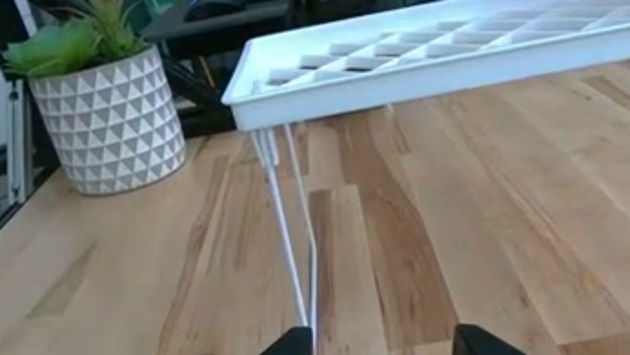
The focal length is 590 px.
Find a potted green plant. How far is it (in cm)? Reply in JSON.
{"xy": [90, 66], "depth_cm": 58.5}
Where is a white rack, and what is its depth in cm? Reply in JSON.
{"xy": [397, 44], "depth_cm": 31.9}
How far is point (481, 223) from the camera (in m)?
0.431
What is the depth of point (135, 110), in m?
0.587
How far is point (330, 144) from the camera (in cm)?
63.1
